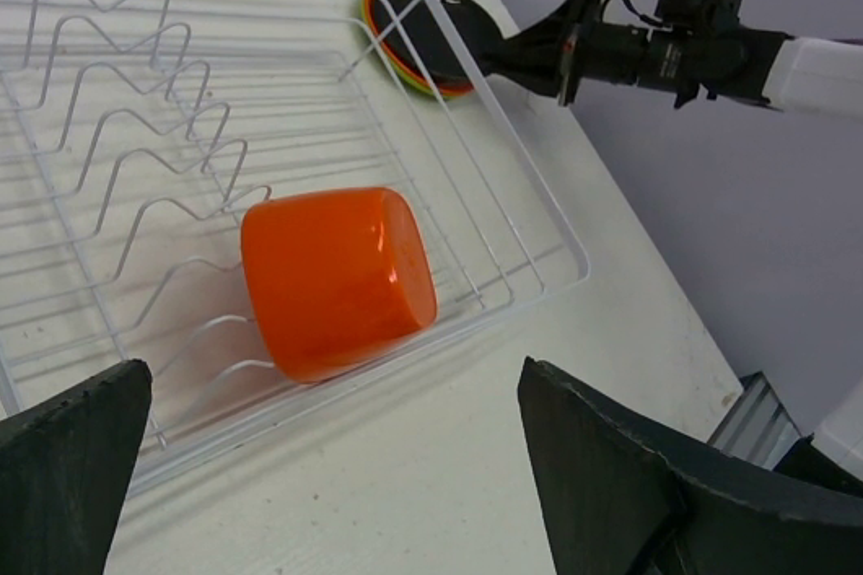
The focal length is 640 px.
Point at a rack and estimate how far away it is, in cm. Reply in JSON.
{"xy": [158, 136], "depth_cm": 45.2}
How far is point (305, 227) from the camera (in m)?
0.341
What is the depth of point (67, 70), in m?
0.433
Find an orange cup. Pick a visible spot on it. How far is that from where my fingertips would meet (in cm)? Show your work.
Where the fingertips would meet: pixel (327, 401), depth ~ 14.8 cm
Orange cup: pixel (336, 259), depth ~ 32.9 cm
Ahead = object depth - fingertip depth = 32.9 - 14.8 = 18.1 cm
Right of the fingertips ~ -0.5 cm
Down from the fingertips ~ -4.3 cm
Total distance = sqrt(ahead**2 + right**2 + down**2) = sqrt(18.1**2 + (-0.5)**2 + (-4.3)**2) = 18.6 cm
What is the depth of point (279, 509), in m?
0.390
